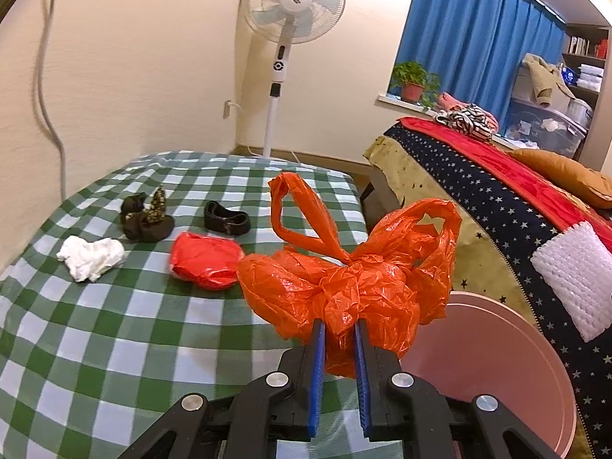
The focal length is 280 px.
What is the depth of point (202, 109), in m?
0.79
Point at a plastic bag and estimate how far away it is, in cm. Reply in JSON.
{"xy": [354, 279], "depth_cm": 13.3}
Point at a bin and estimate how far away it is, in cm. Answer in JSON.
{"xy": [498, 360], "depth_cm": 32.9}
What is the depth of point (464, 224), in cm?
49.4
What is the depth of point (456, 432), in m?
0.06
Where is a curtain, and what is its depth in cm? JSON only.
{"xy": [475, 41], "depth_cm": 155.3}
